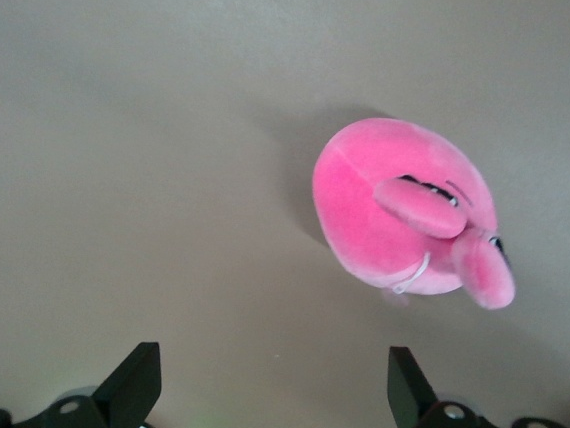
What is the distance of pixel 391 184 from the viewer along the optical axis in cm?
25.9

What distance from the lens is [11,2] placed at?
1.405ft

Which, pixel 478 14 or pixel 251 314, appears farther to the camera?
pixel 251 314

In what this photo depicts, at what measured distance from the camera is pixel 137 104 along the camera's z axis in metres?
0.437

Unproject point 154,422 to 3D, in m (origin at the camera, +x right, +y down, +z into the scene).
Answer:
(-0.189, 0.302, 0.557)

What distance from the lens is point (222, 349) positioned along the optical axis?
0.506m

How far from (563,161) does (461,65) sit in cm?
14.5

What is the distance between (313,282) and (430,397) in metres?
0.350

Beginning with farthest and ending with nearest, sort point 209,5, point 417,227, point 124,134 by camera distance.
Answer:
point 124,134, point 209,5, point 417,227

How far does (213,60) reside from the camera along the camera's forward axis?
0.412m

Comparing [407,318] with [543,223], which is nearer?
[543,223]

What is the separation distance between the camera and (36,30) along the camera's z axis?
43.2 centimetres

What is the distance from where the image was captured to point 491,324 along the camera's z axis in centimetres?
44.3

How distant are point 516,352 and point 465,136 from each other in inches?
10.55

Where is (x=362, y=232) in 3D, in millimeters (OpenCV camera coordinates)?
(64, 15, 316)

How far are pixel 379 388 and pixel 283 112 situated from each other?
0.362 m

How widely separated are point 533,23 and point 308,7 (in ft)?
0.703

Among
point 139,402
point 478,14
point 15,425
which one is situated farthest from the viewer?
point 478,14

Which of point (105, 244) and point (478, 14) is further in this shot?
point (105, 244)

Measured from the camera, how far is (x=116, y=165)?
1.509 ft

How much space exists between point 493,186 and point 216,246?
1.043 ft

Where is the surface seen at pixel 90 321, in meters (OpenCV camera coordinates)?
(-0.262, 0.145, 0.526)

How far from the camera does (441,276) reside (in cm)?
30.7
